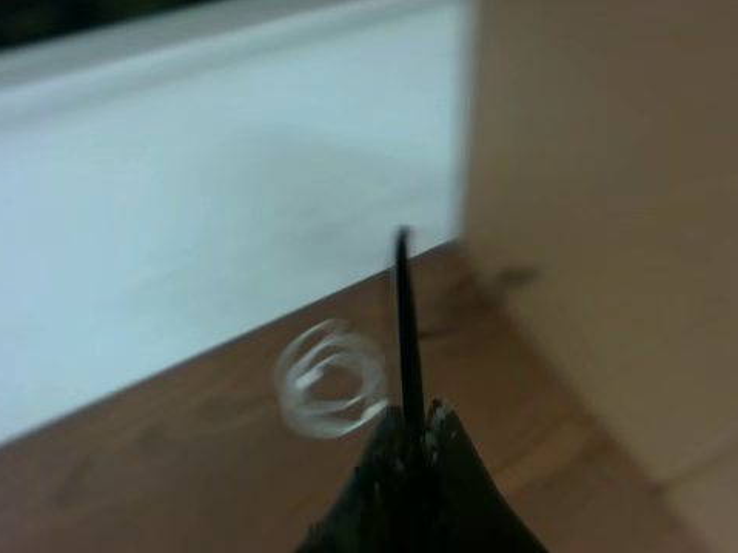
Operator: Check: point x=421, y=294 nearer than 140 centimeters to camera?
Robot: yes
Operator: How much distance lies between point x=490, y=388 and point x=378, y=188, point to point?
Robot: ~28.5 centimeters
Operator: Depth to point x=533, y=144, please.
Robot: ~47.7 centimeters
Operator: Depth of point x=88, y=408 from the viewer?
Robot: ~61.5 centimeters
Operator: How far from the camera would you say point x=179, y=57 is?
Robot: ~41.2 centimeters
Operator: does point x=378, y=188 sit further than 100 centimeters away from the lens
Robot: no
